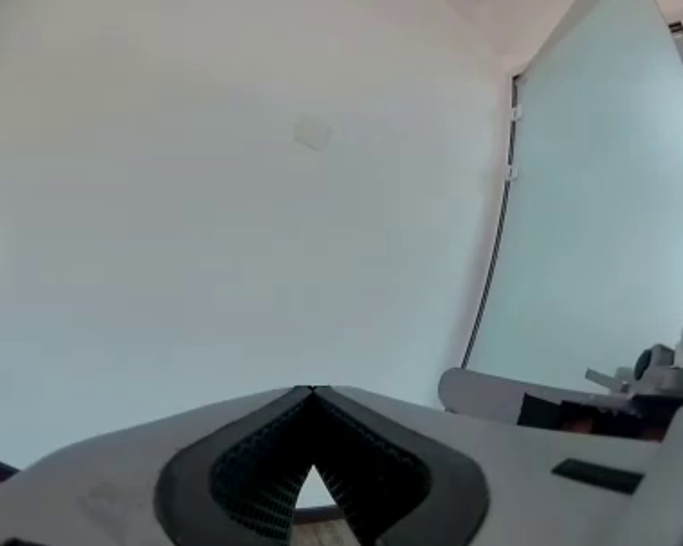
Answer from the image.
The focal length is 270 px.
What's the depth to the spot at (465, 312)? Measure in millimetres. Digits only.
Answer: 1158
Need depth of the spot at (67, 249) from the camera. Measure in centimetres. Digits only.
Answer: 48.6
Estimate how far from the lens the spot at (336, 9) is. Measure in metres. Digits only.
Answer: 0.702
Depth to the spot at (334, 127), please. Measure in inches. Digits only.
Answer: 30.2
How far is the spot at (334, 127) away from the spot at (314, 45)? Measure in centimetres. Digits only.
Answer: 28.3
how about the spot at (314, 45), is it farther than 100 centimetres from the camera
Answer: no
